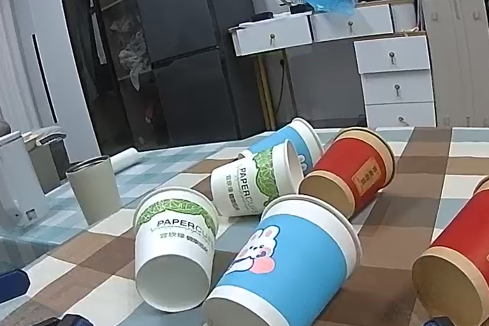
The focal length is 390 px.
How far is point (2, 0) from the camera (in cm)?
254.1
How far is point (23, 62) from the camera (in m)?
2.883
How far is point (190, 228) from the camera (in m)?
0.293
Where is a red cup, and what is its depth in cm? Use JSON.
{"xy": [488, 249], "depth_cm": 18.3}
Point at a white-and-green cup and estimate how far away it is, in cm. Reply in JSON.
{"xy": [175, 244], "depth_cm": 27.1}
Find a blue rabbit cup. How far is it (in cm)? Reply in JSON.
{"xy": [284, 275], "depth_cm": 21.4}
